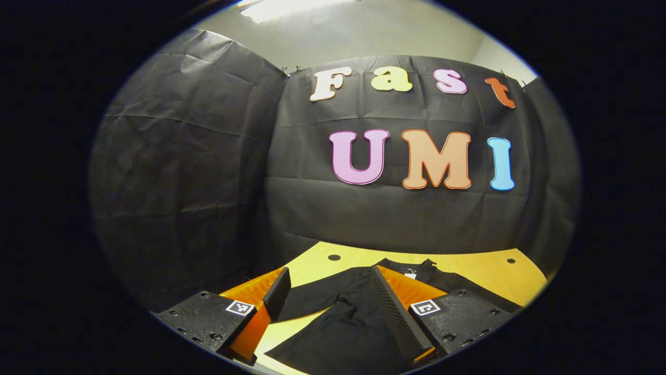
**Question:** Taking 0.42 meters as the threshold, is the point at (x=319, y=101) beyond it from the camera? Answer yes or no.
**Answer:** yes

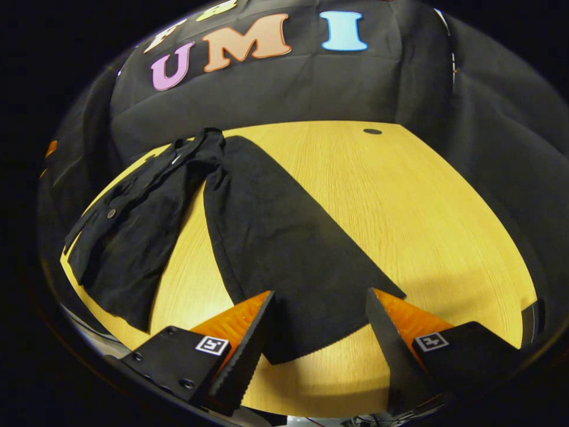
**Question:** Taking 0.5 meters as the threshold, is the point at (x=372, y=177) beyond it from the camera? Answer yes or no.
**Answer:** no

